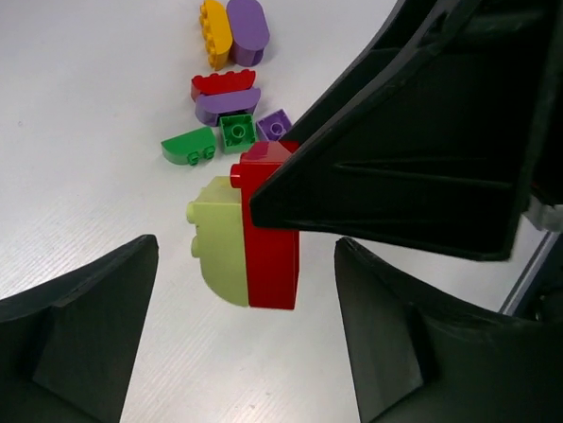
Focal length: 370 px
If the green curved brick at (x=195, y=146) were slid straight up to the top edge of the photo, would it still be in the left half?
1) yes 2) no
1)
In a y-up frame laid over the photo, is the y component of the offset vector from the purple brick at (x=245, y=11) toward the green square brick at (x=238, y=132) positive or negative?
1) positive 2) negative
2)
